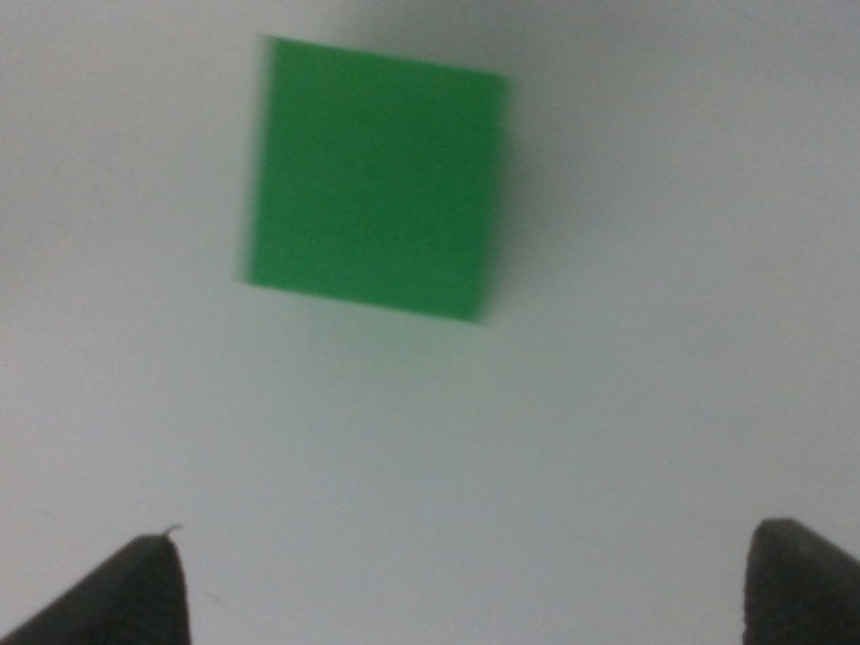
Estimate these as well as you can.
Q: I'd like to know the width of the green cube.
A: 5.0 centimetres
Q: What's the distance from my viewpoint to the green cube?
A: 18.6 centimetres
